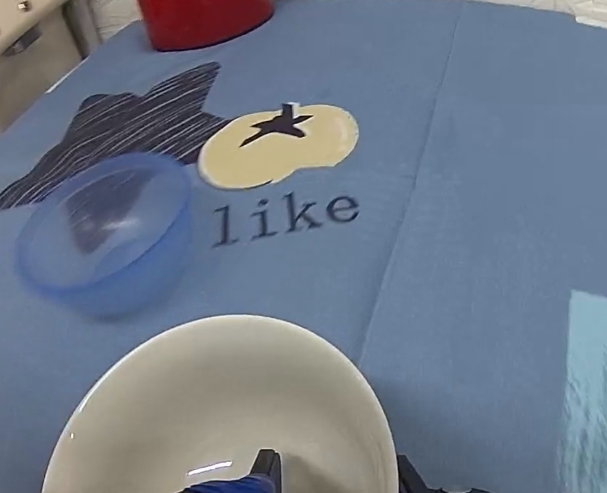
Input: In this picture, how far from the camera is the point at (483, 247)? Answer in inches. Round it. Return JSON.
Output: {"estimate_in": 10}
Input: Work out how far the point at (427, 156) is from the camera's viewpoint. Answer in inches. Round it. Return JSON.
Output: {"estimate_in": 13}
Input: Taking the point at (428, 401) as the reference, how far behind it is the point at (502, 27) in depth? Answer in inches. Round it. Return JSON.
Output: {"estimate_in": 9}
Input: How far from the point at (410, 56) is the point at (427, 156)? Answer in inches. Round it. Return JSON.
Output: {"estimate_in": 6}
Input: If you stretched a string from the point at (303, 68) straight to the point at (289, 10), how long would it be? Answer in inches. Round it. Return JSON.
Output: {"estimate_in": 6}
